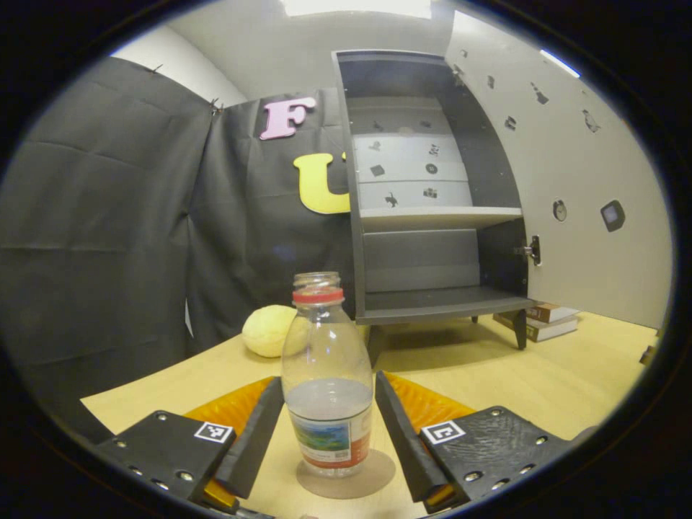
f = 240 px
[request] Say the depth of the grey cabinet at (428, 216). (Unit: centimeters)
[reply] 44.7 centimeters.
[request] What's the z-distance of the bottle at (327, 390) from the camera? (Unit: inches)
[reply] Its depth is about 4.2 inches.
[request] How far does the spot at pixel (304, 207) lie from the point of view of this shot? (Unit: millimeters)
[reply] The spot at pixel (304, 207) sits about 873 millimeters away.
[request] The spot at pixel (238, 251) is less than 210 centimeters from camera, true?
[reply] yes
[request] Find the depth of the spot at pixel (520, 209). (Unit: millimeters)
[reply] 378 millimeters or so.
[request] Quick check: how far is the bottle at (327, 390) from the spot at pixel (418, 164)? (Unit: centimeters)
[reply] I get 77.1 centimeters.
